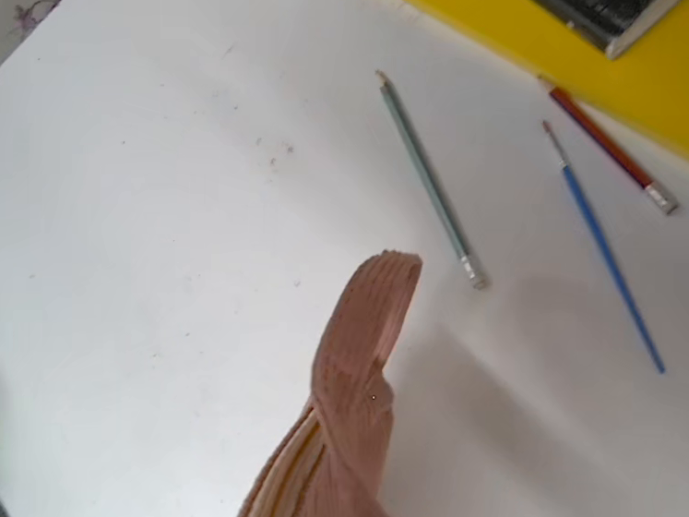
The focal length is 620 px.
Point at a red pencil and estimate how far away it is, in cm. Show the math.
Location: (568, 103)
Opposite edges: (551, 88), (674, 211)
Apparent span = √((674 - 551)² + (211 - 88)²) = 174 px
True span ≈ 10.4 cm
Depth = focal length × true span / apparent span = 620 × 10.4 / 174 = 37.1 cm
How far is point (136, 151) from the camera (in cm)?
48.3
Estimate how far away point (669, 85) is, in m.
0.364
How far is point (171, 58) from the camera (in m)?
0.501
